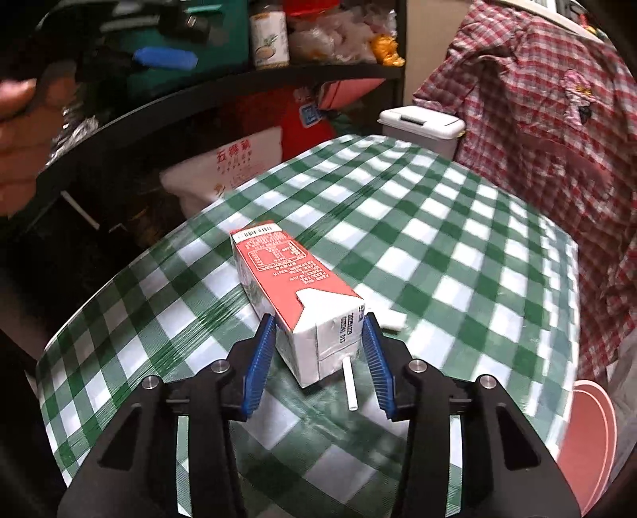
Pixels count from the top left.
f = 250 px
Q1. Note to self: check how much farther point (154, 240) is from the camera than point (319, 278). Give it in mm.
A1. 292mm

Q2. Not the pixel distance, the real one: how far is point (283, 208) from point (184, 103) in mm?
A2. 204mm

Q3. What depth would a depth sensor at the camera report for point (512, 307) in mm?
A3. 175mm

Q4. How much farther away does point (377, 136) sit than point (184, 103) in mm?
A4. 198mm

Q5. Distance from point (335, 430) to point (377, 136) in mm?
A5. 480mm

Q6. Distance from camera: which is greater, point (283, 208) or point (335, 430)?
A6. point (283, 208)

Q7. how far is point (154, 240) from point (512, 307) in real life
Give it in mm.
A7. 581mm

